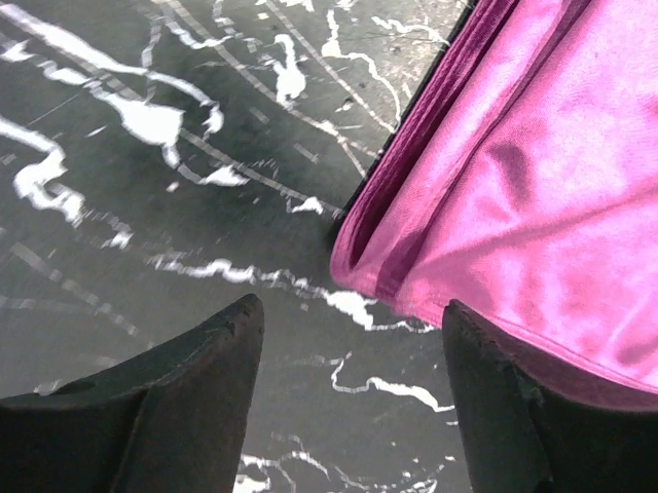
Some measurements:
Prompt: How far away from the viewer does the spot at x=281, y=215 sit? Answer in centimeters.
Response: 17.6 centimeters

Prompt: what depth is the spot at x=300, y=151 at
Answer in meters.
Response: 0.167 meters

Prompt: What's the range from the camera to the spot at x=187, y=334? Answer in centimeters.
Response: 10.8 centimeters

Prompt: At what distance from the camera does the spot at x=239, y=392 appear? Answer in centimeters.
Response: 12.1 centimeters

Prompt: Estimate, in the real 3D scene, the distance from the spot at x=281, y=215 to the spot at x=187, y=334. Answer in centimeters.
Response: 7.7 centimeters

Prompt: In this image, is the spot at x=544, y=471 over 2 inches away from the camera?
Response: yes

